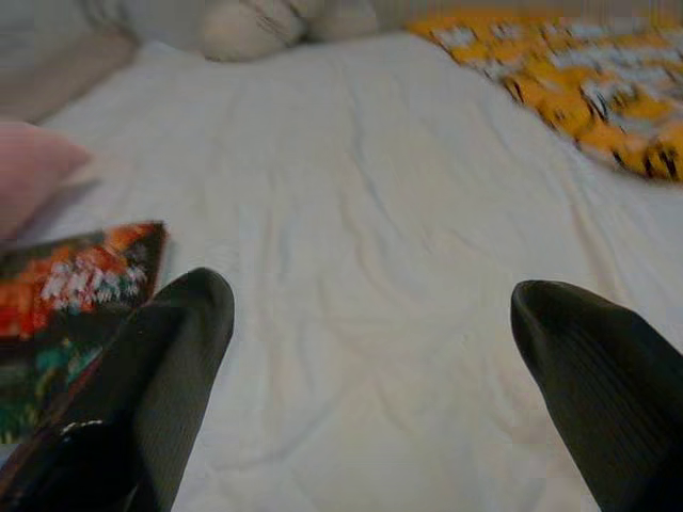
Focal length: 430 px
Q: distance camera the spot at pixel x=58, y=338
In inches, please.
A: 11.2 inches.
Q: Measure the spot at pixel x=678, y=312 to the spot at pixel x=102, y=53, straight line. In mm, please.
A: 1111 millimetres.
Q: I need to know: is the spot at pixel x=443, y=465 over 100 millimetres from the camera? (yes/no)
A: Yes.
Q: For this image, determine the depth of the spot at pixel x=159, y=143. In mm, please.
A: 567 millimetres.
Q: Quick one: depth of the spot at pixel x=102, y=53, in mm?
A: 943 millimetres.
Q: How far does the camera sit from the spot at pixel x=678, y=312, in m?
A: 0.304 metres.
